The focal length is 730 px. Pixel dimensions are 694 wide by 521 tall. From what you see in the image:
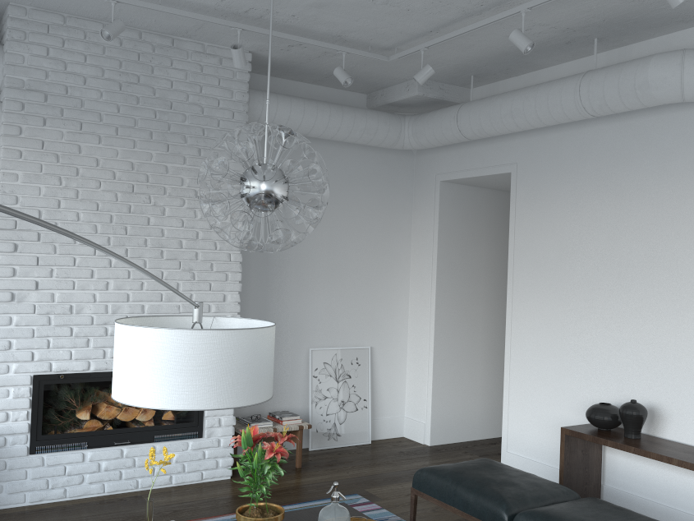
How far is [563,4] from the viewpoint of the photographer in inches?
167

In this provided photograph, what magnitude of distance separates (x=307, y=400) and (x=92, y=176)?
2736 mm

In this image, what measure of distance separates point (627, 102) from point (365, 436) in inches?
148

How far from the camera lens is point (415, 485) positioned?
4350 millimetres

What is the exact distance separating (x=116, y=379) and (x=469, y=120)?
170 inches

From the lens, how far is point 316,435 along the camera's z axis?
6.44 meters

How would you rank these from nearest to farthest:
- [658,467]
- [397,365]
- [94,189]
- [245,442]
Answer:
[245,442]
[658,467]
[94,189]
[397,365]

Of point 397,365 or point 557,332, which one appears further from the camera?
point 397,365

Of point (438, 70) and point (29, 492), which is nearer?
point (29, 492)

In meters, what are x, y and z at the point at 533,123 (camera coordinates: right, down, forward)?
(1.35, -0.99, 5.21)

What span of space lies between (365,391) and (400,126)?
2.43 metres

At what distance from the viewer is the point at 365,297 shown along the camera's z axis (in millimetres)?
6790

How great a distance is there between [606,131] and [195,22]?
2.94 metres

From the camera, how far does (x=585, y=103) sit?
4.72 m

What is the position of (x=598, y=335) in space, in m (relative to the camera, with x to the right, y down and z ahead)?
(1.77, 0.53, 5.07)

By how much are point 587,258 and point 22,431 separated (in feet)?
13.1

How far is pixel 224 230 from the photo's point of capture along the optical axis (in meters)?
2.99

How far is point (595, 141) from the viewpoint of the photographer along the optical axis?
516cm

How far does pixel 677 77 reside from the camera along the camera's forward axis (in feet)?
13.7

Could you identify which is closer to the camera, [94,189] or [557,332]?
[94,189]

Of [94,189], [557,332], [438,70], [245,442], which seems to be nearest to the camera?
[245,442]

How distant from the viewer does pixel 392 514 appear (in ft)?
15.8

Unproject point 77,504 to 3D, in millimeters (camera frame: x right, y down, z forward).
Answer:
(-1763, 1595, 4864)
